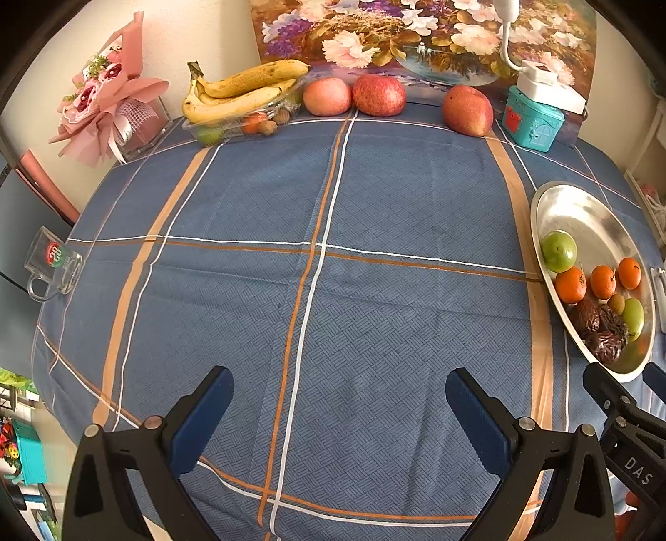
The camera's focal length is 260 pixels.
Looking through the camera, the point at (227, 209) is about 26 cm away.
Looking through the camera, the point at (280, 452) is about 16 cm away.
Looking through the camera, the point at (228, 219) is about 25 cm away.
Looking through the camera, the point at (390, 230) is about 22 cm away.
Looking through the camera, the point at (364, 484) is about 14 cm away.
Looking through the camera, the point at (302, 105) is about 32 cm away.
